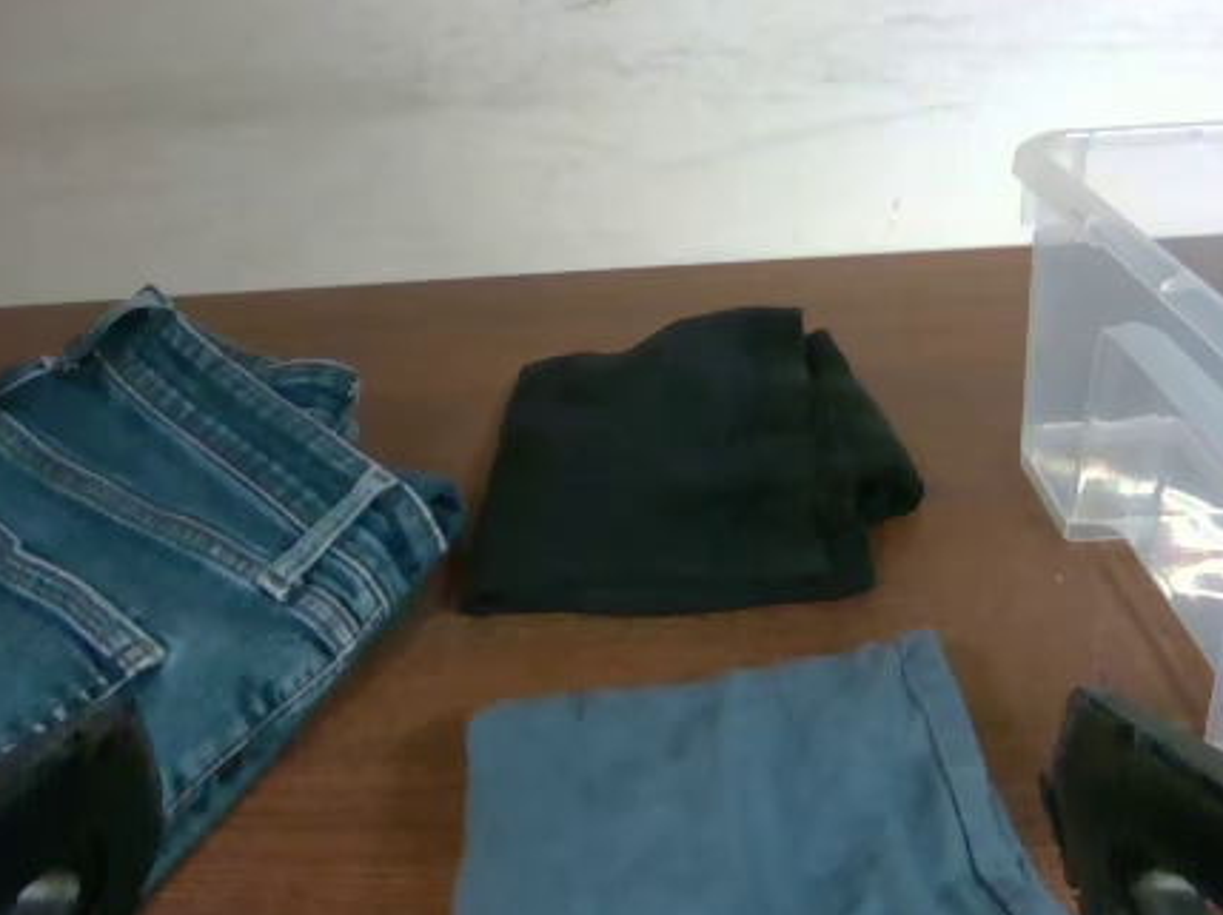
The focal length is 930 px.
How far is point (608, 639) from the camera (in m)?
0.338
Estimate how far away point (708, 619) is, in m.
0.342
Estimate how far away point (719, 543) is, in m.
0.364
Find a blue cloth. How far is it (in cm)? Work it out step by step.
Location: (759, 796)
Endpoints: (471, 779), (987, 779)
Apparent size = 987 - 471 = 516 px
Physical size ~ 13.3 cm
Depth = focal length * physical size / apparent size = 930 * 13.3 / 516 = 24.0 cm
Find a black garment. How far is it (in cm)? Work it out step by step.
Location: (702, 471)
Endpoints: (494, 460), (907, 460)
Apparent size = 907 - 494 = 413 px
Physical size ~ 18.1 cm
Depth = focal length * physical size / apparent size = 930 * 18.1 / 413 = 40.8 cm
